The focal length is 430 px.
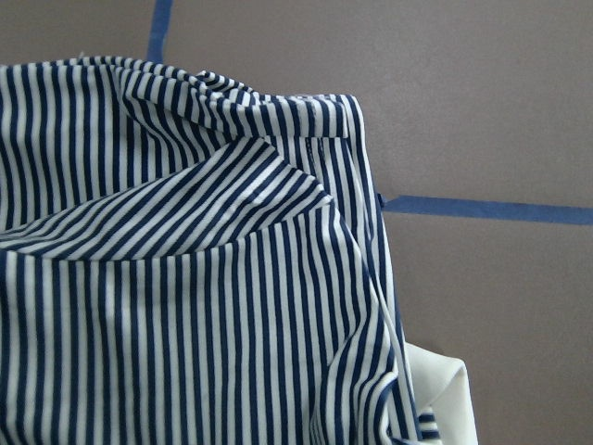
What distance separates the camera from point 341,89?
24.5cm

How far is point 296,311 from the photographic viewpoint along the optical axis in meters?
0.192

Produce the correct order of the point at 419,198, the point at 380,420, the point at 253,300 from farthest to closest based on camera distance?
the point at 419,198, the point at 253,300, the point at 380,420

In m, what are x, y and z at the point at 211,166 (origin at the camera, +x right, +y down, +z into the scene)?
(-0.041, -0.026, 0.204)

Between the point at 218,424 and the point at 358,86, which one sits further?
the point at 358,86

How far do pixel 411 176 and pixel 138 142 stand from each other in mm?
141

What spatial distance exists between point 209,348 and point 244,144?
96 mm

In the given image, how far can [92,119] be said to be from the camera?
206 millimetres

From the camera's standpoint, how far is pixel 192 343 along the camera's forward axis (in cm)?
18.4

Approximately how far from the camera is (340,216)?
0.657 ft

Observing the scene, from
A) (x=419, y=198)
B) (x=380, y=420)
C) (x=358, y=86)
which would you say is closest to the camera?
(x=380, y=420)

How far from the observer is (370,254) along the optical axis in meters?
0.197

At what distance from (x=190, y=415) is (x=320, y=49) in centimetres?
20.5

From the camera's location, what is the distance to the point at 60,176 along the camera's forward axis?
201 millimetres

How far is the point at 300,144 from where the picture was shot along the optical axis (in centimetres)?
21.0

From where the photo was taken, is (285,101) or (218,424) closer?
(218,424)

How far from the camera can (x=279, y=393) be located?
0.182 meters

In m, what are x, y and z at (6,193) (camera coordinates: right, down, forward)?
(-0.138, -0.013, 0.202)

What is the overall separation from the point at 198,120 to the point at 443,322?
15.2 cm

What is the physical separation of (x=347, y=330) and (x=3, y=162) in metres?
0.178

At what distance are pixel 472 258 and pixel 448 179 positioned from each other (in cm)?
4.4

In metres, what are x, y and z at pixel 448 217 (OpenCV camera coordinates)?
(0.079, -0.002, 0.224)

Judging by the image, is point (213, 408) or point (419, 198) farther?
point (419, 198)
